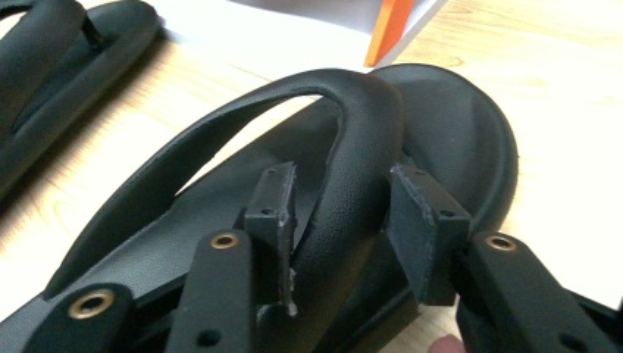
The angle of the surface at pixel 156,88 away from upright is 90 degrees.
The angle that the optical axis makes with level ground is 55 degrees.
